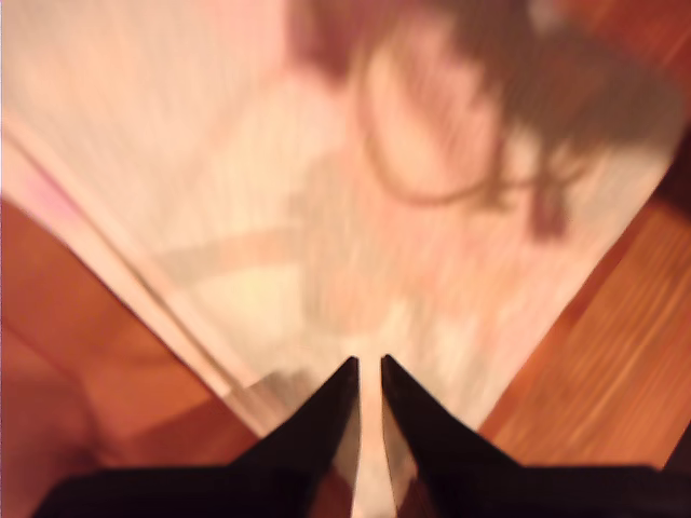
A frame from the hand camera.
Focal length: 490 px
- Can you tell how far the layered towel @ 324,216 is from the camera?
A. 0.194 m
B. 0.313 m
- A
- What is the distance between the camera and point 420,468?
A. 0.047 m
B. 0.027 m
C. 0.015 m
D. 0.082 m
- D
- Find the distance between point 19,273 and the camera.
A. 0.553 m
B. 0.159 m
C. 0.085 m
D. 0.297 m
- B
